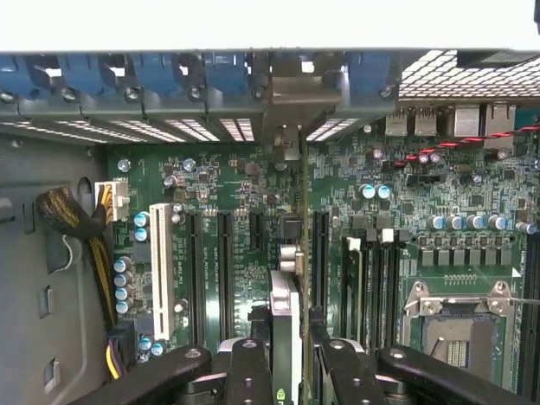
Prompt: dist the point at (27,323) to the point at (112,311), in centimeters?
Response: Just about 6.8cm.

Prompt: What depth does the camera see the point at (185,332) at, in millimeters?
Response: About 226mm from the camera.

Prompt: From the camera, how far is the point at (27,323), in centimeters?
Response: Roughly 15.3cm from the viewpoint.

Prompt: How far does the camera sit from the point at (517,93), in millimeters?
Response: Its depth is about 176mm.

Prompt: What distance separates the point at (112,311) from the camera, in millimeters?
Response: The camera is 219mm from the point at (112,311).

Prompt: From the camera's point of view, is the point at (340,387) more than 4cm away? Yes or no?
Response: yes

